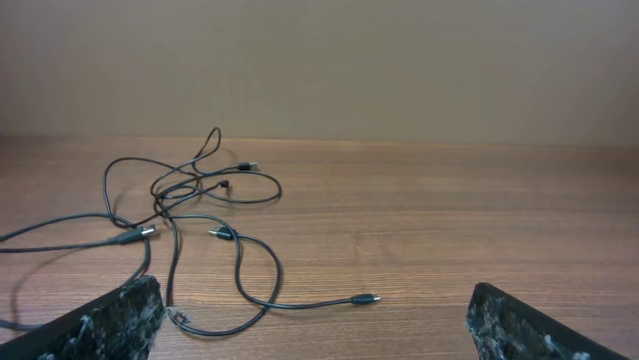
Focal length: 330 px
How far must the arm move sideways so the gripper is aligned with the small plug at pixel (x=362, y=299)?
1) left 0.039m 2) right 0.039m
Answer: 2
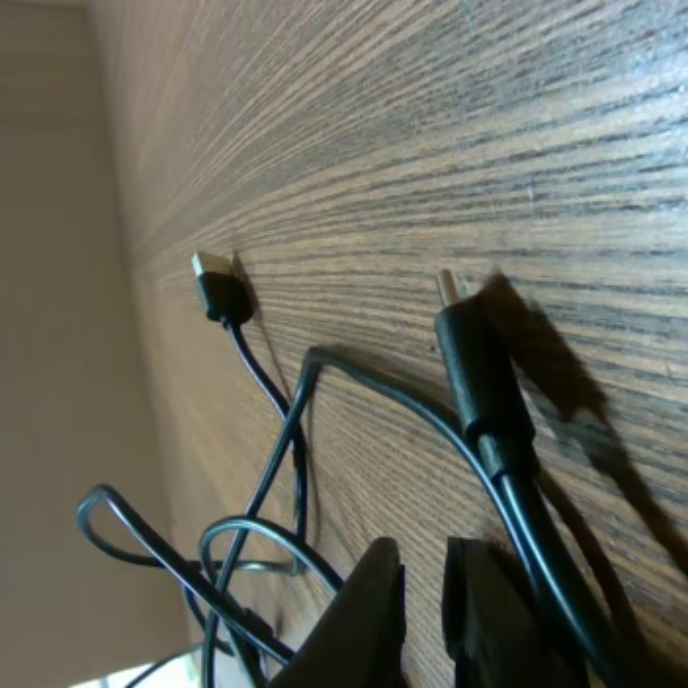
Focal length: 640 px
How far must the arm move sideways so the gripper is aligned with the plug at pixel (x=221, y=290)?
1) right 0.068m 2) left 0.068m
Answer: 2
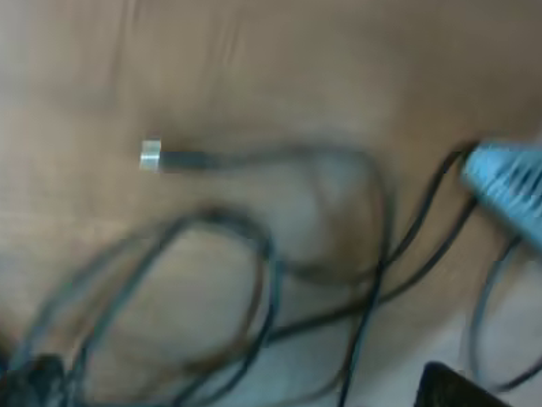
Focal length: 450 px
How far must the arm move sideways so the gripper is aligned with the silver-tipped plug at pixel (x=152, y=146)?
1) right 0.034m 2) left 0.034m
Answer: 2
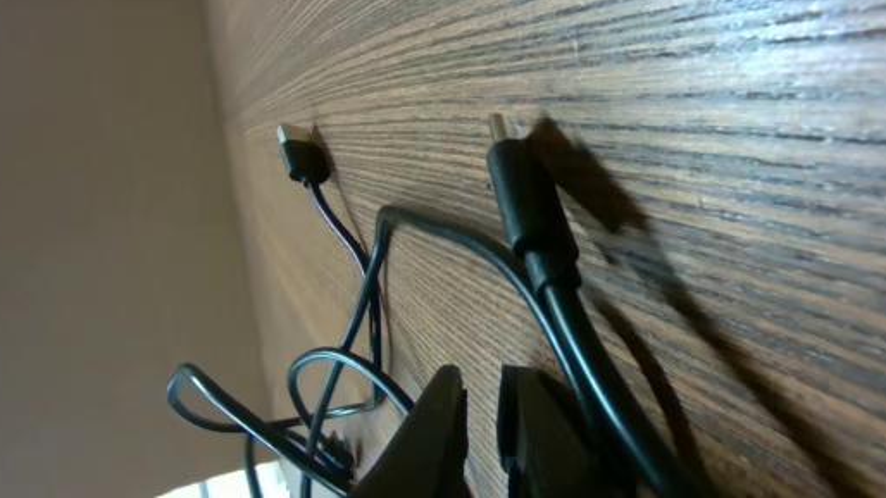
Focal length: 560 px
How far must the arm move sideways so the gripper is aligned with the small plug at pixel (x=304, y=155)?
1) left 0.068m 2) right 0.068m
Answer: 1
